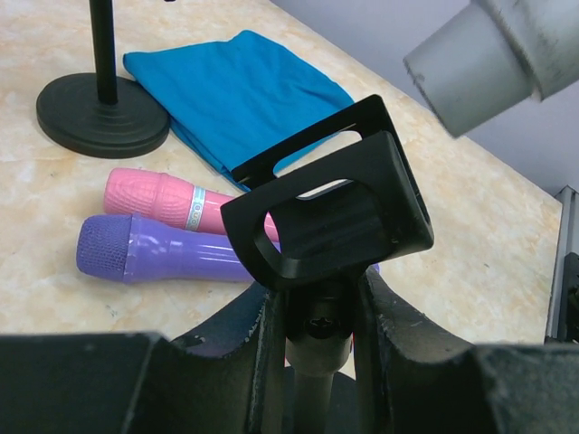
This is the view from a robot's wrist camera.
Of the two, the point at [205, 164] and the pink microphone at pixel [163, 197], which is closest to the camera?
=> pink microphone at pixel [163, 197]
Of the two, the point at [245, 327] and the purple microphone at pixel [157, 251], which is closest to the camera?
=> point at [245, 327]
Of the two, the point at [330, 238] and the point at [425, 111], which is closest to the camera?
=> point at [330, 238]
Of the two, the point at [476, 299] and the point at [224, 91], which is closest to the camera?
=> point at [476, 299]
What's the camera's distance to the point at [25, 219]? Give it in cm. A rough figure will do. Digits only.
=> 30
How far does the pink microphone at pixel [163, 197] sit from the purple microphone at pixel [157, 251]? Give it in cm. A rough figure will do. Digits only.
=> 5
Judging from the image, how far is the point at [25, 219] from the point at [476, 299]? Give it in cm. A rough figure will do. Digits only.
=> 41
